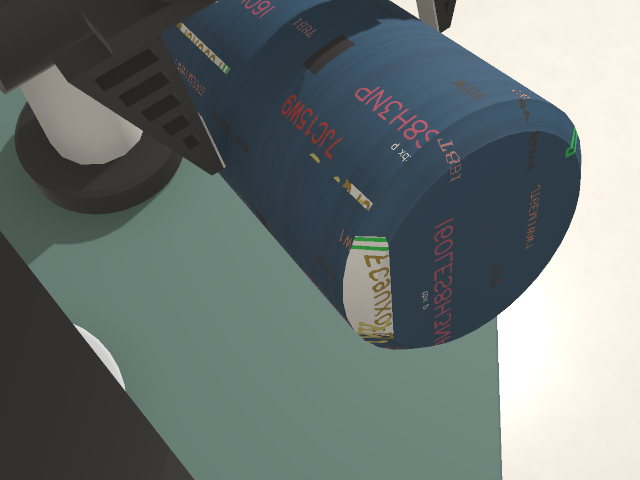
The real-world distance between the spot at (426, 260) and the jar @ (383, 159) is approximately 3.1 centimeters.
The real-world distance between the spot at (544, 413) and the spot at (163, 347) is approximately 107.2 centimeters.
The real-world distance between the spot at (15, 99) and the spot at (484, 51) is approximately 139.0 centimeters.
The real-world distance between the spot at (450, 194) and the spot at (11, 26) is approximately 37.0 centimeters.
